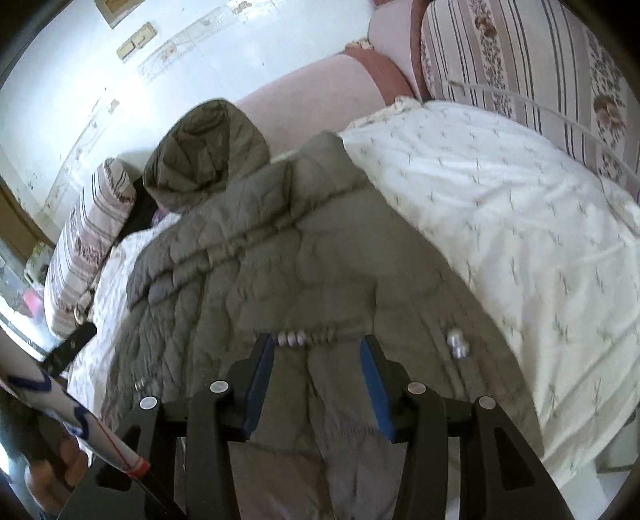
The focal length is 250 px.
What distance separates the surface at x=408, y=357 from the camera? Report lengths in inches. Digits only.
5.8
Of the surface at x=361, y=311 and the surface at x=395, y=207, which has the smaller depth?
surface at x=361, y=311
depth of the surface at x=252, y=185
Report lengths in inches. Digits only.
13.3
How far is it from the surface at x=395, y=207 over to the surface at x=361, y=311? Report lengths in inches. Digits only.
6.5
Does the surface at x=224, y=77 or the surface at x=326, y=328 sit farther from the camera?
surface at x=224, y=77
